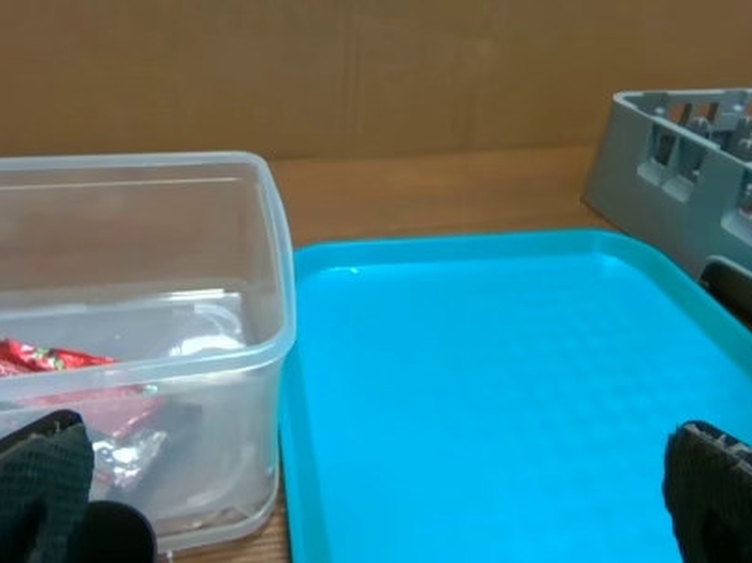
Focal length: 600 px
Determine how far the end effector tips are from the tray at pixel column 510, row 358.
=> About 290 millimeters
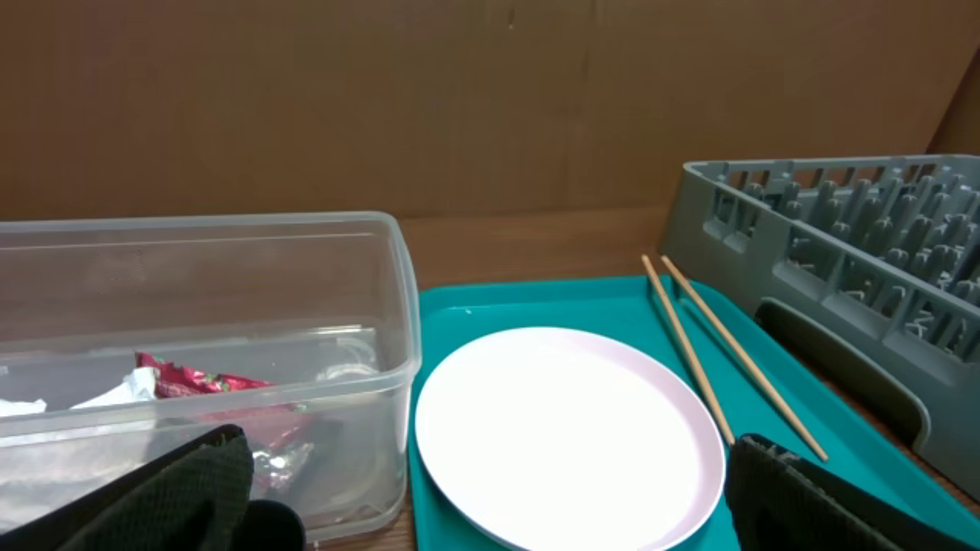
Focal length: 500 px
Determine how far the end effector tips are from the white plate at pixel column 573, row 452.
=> About 230 millimeters
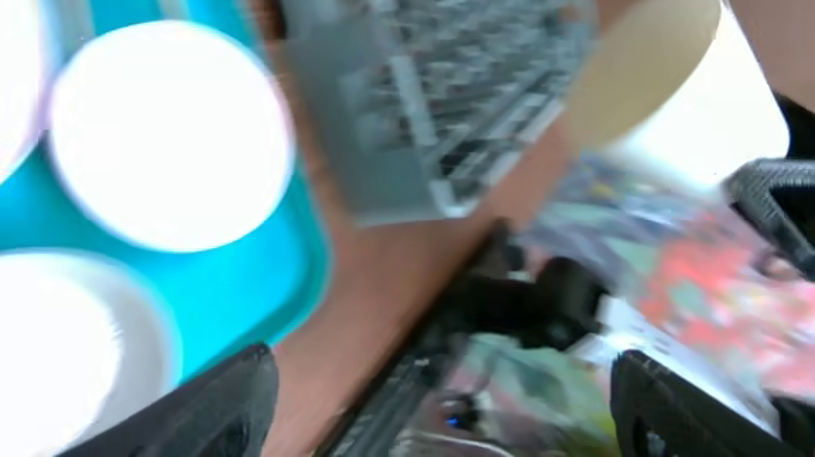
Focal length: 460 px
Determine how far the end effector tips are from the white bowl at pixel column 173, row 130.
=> About 250 millimeters
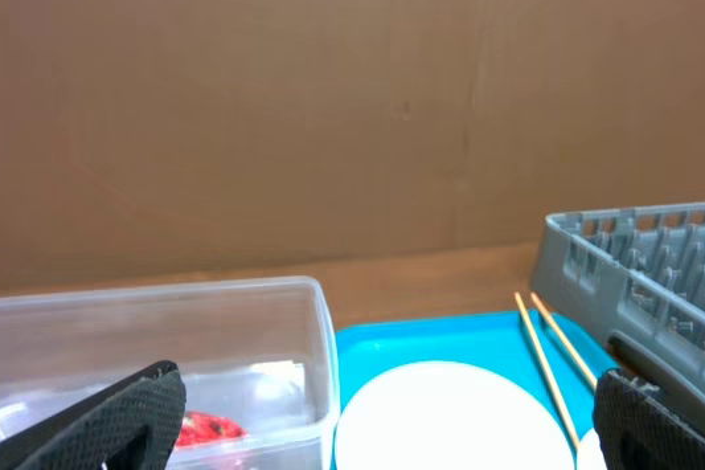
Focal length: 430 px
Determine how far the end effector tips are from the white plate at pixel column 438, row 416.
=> About 322 millimeters
